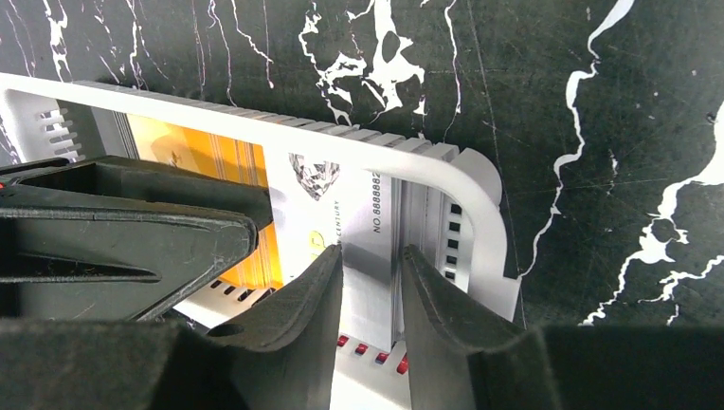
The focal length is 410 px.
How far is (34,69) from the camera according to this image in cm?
27.4

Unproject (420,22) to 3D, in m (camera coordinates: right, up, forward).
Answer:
(0.018, 0.057, 0.127)

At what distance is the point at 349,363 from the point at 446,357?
0.405 ft

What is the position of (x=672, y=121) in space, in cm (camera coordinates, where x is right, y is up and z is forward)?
(8.1, 2.2, 10.3)

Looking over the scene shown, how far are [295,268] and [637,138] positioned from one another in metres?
0.131

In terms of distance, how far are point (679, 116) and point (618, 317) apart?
0.222 ft

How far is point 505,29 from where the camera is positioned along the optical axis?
115 millimetres

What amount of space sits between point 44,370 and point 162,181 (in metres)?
0.156

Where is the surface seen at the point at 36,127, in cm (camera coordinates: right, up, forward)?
(-18.4, 4.4, 23.5)

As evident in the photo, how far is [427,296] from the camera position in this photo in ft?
0.308

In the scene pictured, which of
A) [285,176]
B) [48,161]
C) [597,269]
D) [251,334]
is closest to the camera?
[251,334]

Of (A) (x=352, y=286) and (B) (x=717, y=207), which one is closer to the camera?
(B) (x=717, y=207)

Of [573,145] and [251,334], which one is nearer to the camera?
[251,334]

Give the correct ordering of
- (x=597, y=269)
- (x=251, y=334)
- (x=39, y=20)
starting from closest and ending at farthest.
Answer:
(x=251, y=334), (x=597, y=269), (x=39, y=20)

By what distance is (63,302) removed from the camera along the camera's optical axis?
0.453 feet

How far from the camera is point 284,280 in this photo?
0.182 meters

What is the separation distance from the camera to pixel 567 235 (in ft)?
0.428

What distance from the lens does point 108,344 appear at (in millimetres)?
33

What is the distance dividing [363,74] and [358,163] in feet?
0.165

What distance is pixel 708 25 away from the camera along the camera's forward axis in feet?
0.301

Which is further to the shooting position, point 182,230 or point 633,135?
point 182,230

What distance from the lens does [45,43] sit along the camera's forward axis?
9.98 inches

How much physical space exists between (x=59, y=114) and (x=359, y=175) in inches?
8.20
